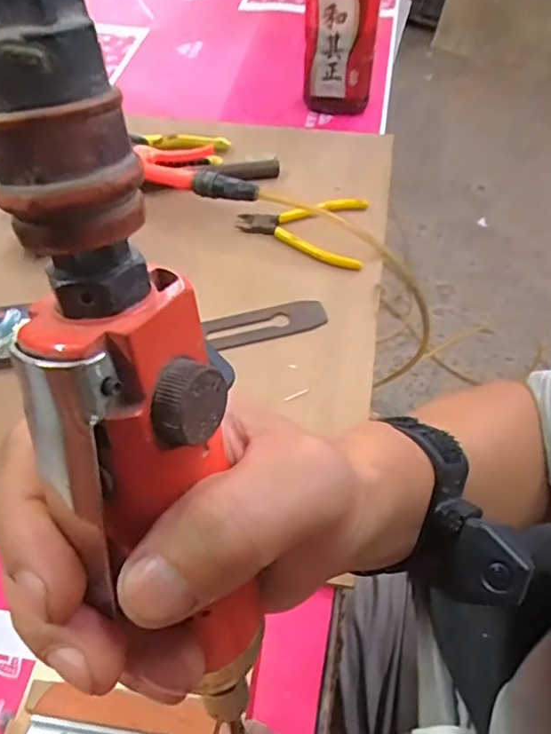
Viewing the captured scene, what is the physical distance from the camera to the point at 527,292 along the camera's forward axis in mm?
1523

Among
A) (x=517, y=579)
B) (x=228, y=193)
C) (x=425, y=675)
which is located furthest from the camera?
(x=228, y=193)

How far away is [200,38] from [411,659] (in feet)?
2.929

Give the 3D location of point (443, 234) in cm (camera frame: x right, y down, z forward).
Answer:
(42.0, -33.1, 145.7)

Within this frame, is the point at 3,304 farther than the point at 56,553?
Yes

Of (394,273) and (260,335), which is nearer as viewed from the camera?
(260,335)

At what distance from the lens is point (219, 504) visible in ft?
0.411

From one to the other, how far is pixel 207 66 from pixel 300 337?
574mm

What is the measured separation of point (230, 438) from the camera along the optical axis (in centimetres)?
16.3

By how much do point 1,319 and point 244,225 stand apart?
268 mm

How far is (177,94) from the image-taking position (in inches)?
34.32

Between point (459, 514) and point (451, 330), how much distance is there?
118.1 cm

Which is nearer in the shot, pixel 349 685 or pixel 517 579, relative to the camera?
pixel 517 579

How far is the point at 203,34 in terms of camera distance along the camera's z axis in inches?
35.58

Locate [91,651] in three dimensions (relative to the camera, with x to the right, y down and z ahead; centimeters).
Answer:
(-4.2, 6.5, 12.8)

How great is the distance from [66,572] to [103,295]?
0.063 m

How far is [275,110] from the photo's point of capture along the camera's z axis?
2.731 ft

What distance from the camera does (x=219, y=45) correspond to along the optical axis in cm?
91.0

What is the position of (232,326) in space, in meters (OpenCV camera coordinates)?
(-0.042, -0.039, 0.557)

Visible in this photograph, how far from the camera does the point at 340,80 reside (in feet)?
2.441

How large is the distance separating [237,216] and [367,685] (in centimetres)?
48.3

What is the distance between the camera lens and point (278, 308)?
0.571 meters

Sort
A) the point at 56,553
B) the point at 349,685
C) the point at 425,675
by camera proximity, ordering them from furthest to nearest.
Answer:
the point at 349,685 → the point at 425,675 → the point at 56,553
